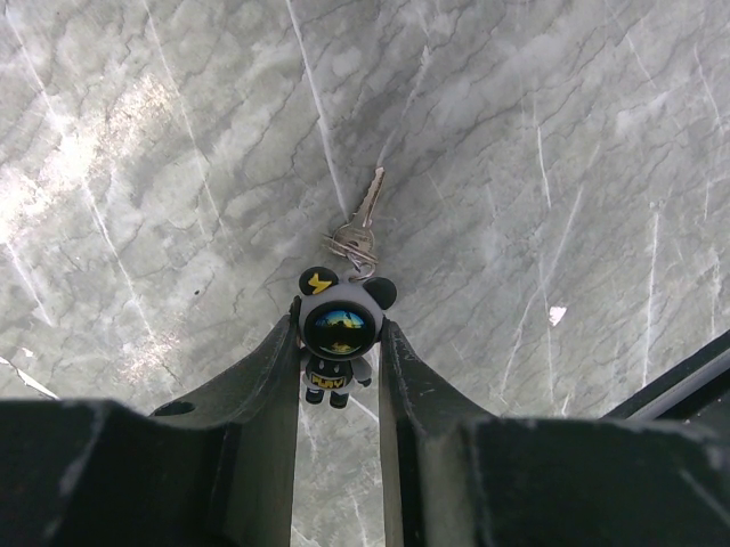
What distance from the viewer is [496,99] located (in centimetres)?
15.3

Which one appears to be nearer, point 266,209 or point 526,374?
point 266,209

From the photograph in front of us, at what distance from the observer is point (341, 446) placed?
0.196 meters

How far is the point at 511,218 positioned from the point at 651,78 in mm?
71

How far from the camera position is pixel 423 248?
0.169m

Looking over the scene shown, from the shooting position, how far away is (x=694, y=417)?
0.786 ft

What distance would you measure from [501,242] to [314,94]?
89 mm

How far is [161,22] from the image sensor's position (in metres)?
0.125

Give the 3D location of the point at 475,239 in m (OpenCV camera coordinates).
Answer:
(0.043, -0.014, 0.172)

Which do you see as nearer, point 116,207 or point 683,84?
point 116,207

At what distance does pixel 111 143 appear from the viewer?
134 millimetres

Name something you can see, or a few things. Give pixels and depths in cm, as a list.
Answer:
- key (363, 214): 15.8 cm
- bear charm (338, 342): 13.3 cm

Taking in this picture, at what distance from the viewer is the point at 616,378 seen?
0.216 metres

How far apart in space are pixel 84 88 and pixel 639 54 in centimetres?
18.3

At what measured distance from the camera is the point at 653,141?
0.172 meters

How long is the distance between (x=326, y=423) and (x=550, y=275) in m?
0.113

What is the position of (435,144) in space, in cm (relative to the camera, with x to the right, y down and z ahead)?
(2.5, -4.6, 15.4)

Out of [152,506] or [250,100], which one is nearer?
[152,506]
